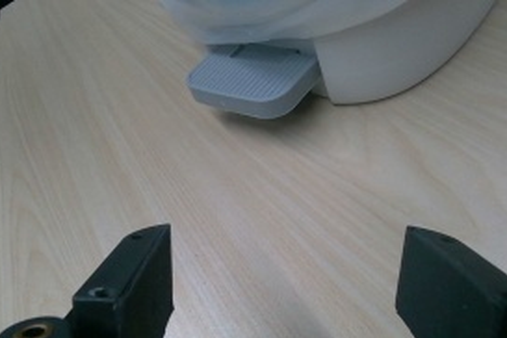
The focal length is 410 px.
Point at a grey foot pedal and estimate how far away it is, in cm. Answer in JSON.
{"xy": [253, 84], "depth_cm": 19.3}
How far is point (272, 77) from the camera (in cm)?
19.3
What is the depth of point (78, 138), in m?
0.274
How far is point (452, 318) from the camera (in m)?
0.078
